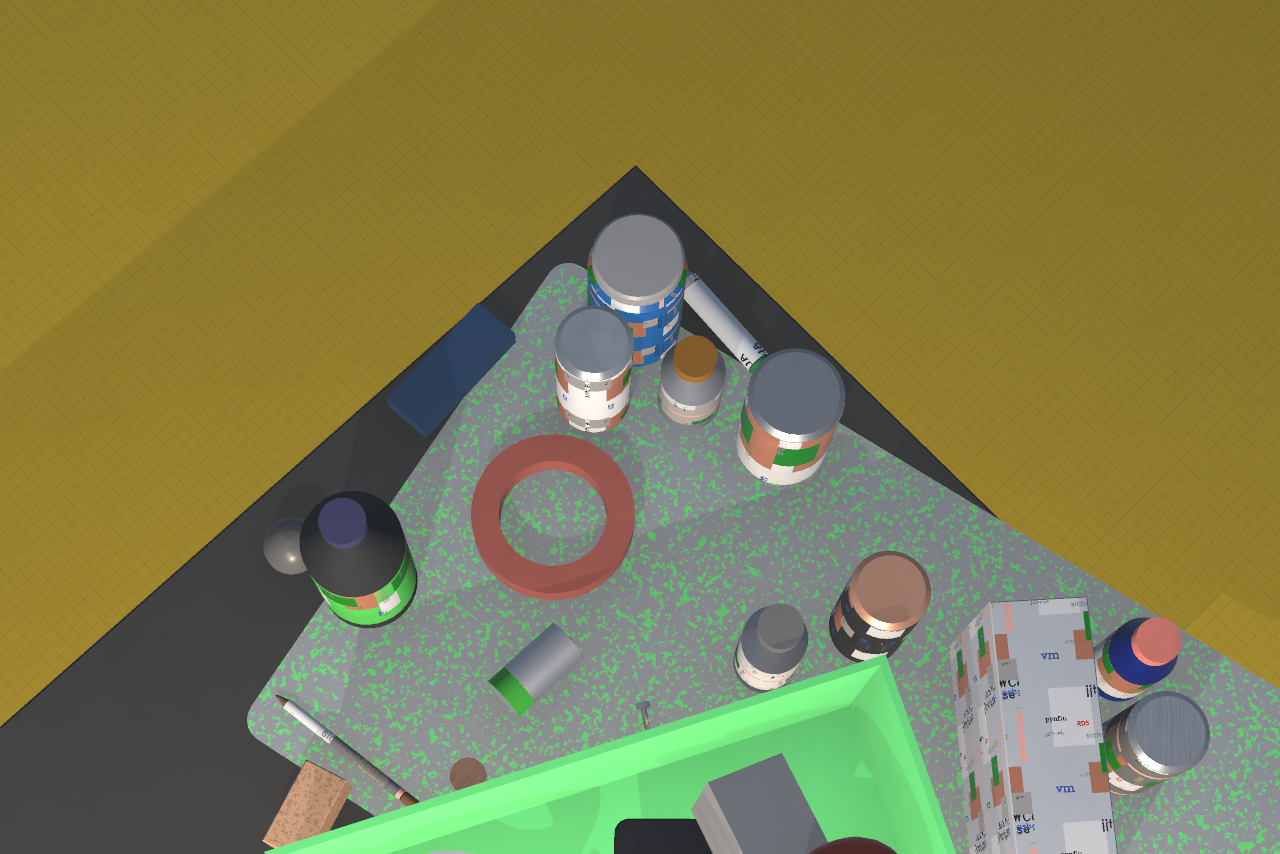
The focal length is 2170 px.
**Question:** From the battery near (536, 669), how far is the marker near (723, 323)? No need to be exact. Tell me briefly.
**Answer:** roughly 0.3 m

**Question:** What's the grasp width for the roll of tape near (530, 463)? No need to be exact. Tell me briefly.
**Answer:** 0.1 m or so.

